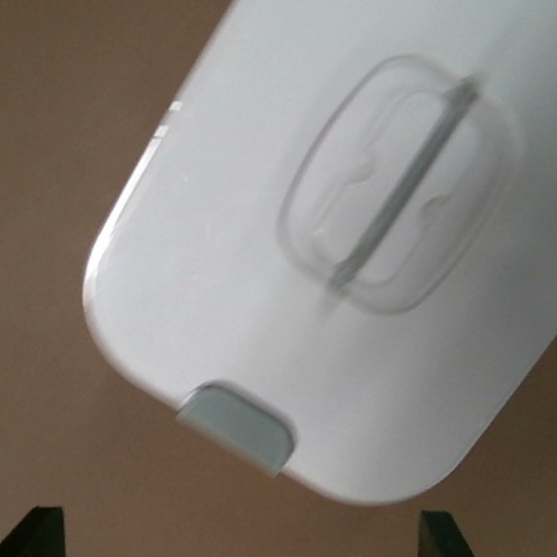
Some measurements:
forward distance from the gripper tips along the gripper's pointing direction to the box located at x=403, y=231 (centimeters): 16.9
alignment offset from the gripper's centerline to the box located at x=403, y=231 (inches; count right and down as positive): +3.0, -3.3
